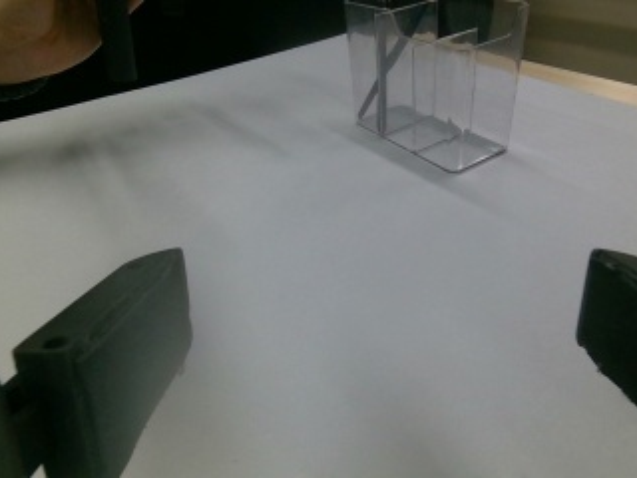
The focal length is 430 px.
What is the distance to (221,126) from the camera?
1.363ft

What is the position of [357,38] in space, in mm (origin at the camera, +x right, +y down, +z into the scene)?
(30, -153, 329)

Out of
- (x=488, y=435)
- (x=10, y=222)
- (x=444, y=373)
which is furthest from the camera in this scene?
(x=10, y=222)

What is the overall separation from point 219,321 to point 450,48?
20.1 cm

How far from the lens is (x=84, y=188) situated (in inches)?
13.92

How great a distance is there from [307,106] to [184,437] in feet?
1.105

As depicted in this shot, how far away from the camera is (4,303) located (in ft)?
0.831

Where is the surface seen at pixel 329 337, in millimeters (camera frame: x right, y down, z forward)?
(5, 46, 200)

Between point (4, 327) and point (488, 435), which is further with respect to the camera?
point (4, 327)

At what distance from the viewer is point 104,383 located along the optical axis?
0.209ft

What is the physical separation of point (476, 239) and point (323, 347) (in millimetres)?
109

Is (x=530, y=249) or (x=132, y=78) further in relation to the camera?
(x=132, y=78)

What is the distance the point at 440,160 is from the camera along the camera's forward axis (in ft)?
0.988

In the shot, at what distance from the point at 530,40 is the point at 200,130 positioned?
1.396m

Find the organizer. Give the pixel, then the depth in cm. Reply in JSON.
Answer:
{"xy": [436, 80], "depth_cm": 27.1}

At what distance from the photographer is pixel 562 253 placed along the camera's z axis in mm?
220

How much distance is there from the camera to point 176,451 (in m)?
0.168

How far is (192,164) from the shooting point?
0.363m
